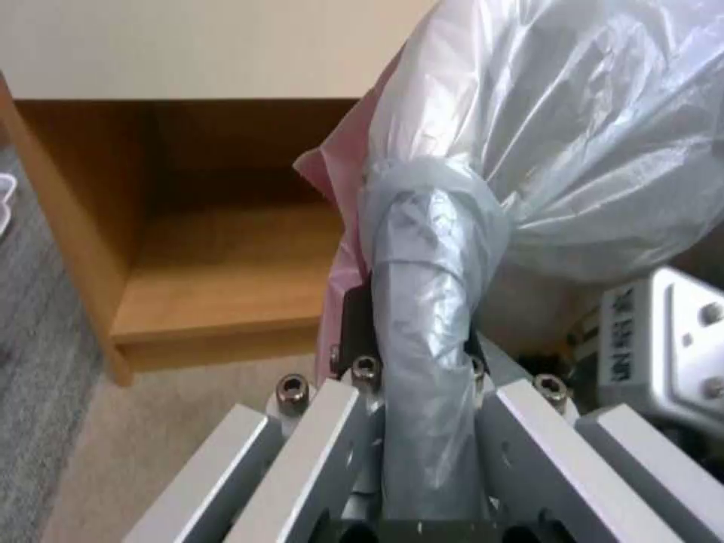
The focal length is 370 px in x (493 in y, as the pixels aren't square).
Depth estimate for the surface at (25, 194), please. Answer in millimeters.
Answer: It's about 703mm away.
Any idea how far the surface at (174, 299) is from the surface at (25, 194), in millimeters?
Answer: Straight line: 481mm.
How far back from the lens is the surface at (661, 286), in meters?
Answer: Estimated at 0.138m.
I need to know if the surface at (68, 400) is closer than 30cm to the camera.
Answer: No
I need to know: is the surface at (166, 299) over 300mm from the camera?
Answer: Yes
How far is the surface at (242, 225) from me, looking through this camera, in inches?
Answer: Looks like 22.6in.
